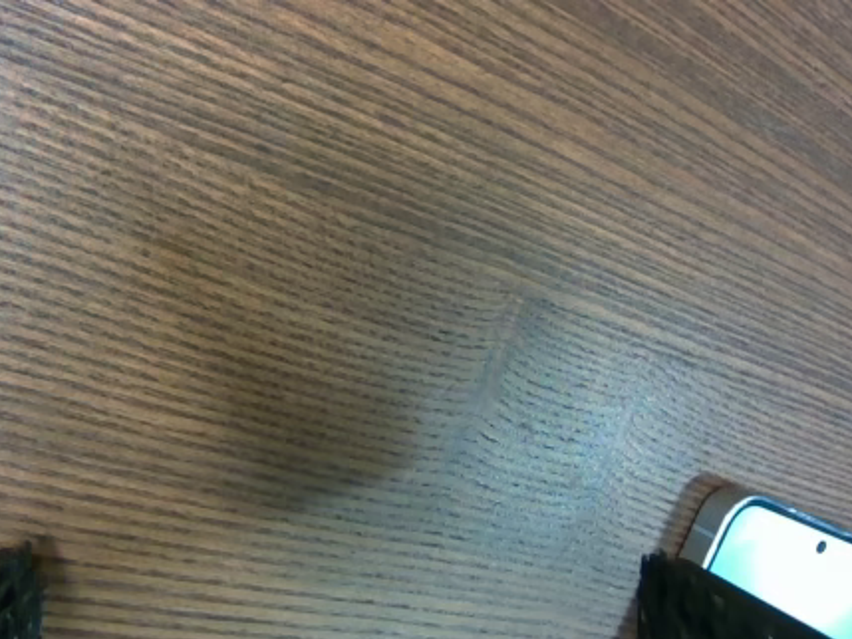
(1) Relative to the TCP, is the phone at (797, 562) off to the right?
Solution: yes
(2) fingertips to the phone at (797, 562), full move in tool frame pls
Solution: 4.3 inches right; 1.6 inches down; 1.8 inches forward
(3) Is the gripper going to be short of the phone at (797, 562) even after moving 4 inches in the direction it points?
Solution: no
